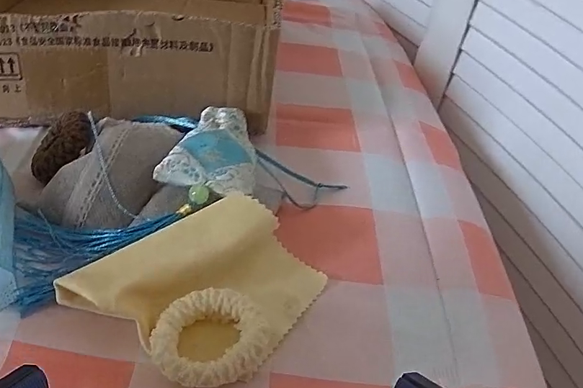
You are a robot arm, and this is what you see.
1. Do you know how wide the cream scrunchie seen at x=226, y=307 is (mm)? Answer in JSON.
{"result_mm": 48}
2. depth check: the cardboard box seen at x=110, y=26 vs the yellow cloth seen at x=226, y=245, which is farther
Answer in JSON.
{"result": "cardboard box"}
3. In this picture, how far from the camera is the cream scrunchie seen at x=226, y=307 (mm)? Answer in JSON.
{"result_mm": 219}
